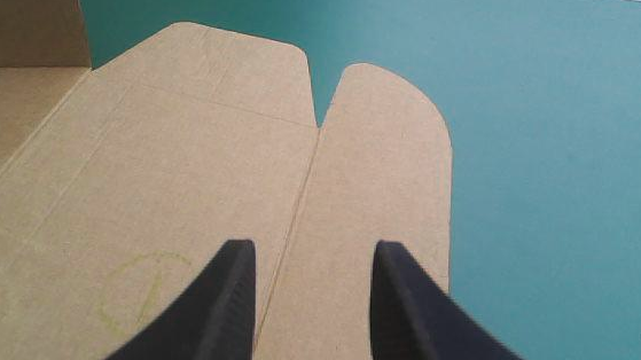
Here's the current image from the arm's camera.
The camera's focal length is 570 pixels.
> In the photo, does the box at (149, 194) appear to the left of the hand? True or false?
True
> The box at (149, 194): still ahead of the fingertips after they advance 0.14 m in the direction they face? True or false?
True
